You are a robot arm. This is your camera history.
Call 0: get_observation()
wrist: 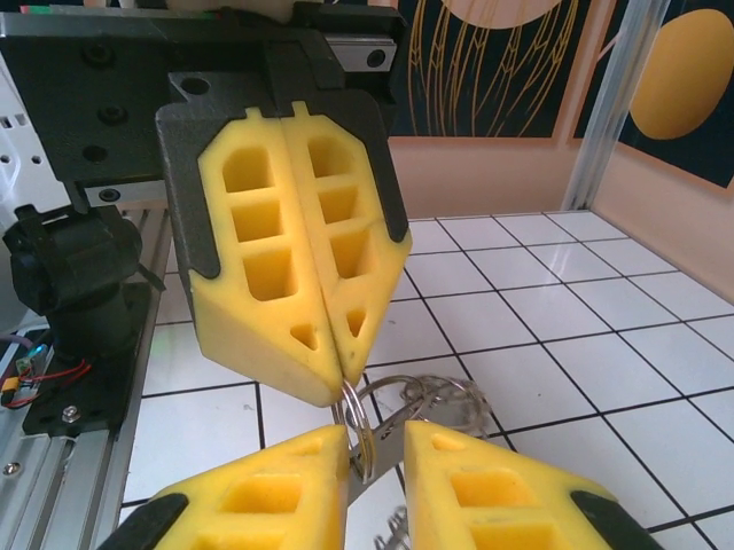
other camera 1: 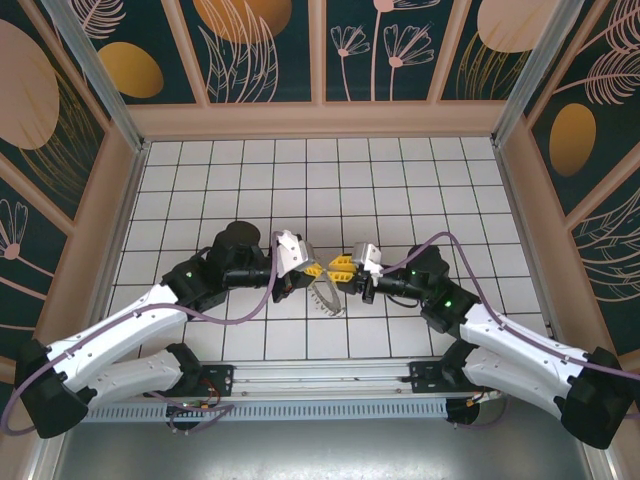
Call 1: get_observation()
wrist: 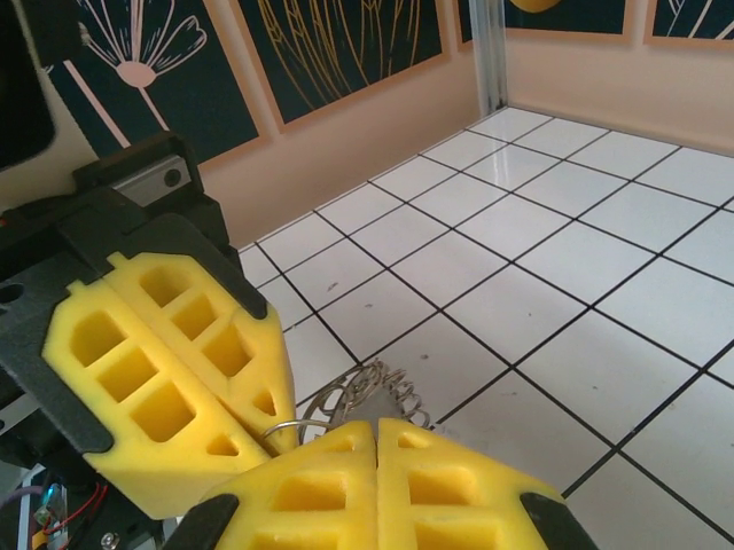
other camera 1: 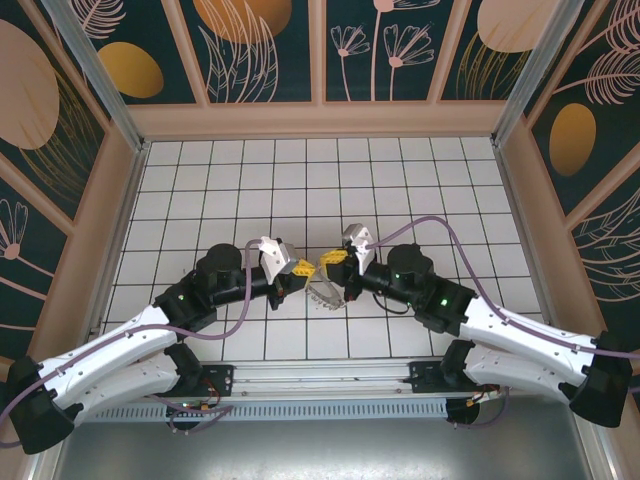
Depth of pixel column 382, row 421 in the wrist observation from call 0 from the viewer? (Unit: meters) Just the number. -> 0.39
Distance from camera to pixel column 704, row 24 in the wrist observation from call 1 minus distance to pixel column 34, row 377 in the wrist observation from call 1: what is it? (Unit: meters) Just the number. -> 0.44
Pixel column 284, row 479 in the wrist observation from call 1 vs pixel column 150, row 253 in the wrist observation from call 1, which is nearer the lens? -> pixel column 284, row 479 in the wrist observation from call 1
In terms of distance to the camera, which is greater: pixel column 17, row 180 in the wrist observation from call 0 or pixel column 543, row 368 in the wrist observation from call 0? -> pixel column 543, row 368 in the wrist observation from call 0
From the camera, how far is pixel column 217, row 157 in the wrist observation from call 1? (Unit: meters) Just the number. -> 0.65
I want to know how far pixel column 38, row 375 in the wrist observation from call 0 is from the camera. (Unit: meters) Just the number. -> 0.39
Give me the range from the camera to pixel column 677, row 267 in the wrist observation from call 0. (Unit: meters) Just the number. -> 0.66
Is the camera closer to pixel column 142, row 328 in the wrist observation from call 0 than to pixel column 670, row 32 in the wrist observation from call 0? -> yes
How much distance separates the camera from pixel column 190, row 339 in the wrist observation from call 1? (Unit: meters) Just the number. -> 0.11
